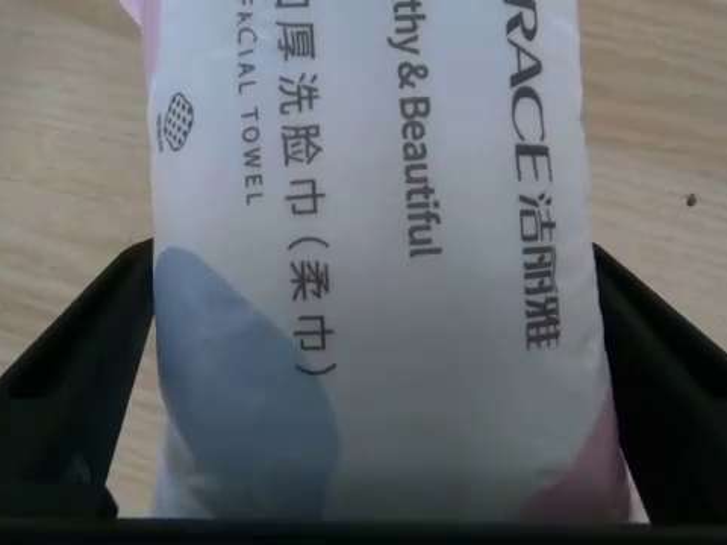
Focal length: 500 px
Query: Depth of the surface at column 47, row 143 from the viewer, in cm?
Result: 17.1 centimetres.
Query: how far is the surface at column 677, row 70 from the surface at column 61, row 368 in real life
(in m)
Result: 0.214 metres.
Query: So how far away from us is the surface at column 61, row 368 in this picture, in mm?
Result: 79 millimetres.
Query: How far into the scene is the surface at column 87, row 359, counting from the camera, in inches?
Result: 3.2 inches.
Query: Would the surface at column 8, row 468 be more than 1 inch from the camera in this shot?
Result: Yes.
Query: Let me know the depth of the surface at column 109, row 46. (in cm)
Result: 17.5 centimetres.
